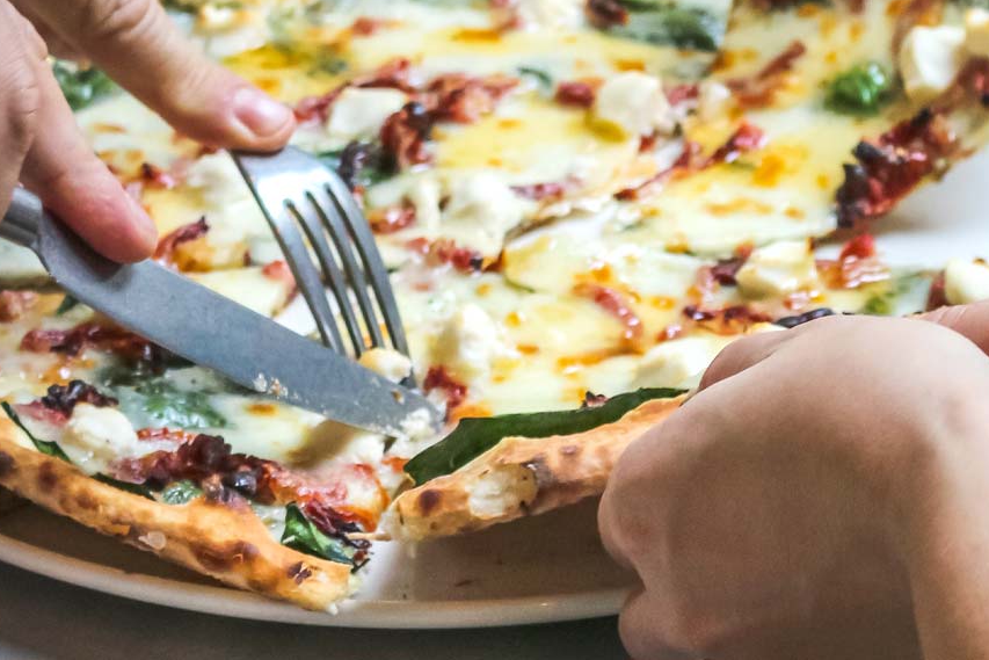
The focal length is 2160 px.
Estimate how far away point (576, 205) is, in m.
0.572
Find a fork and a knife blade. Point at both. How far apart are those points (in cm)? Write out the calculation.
Fork: pixel (327, 244), depth ≈ 51.8 cm
Knife blade: pixel (216, 328), depth ≈ 47.3 cm
Difference in the image plane ≈ 2.5 cm
Depth difference = 51.8 - 47.3 = 4.5 cm
Distance = √(difference in the image plane² + depth difference²) = √(2.5² + 4.5²) = 5.1 cm
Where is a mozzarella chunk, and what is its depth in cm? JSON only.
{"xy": [482, 212], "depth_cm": 56.1}
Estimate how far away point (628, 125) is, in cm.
59.8
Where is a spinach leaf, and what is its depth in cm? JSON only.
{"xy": [520, 425], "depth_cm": 45.8}
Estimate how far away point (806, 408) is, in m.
0.351
